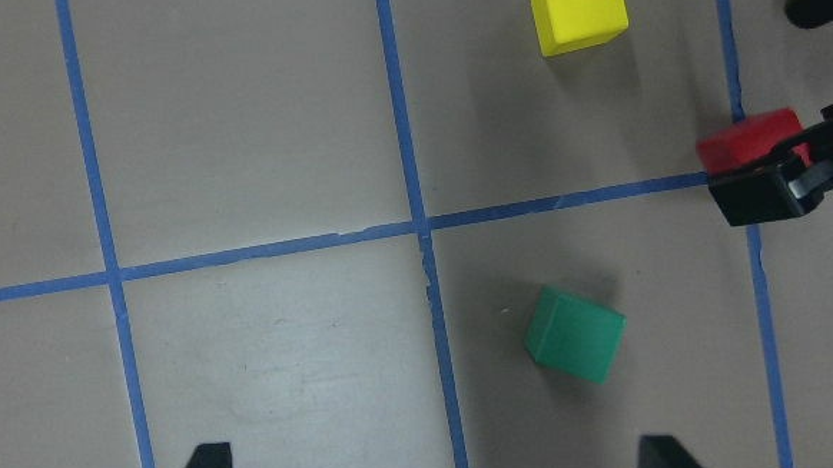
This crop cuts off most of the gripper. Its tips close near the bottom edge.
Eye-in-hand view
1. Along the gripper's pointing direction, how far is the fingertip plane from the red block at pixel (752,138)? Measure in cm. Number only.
28.3
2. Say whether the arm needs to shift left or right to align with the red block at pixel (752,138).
right
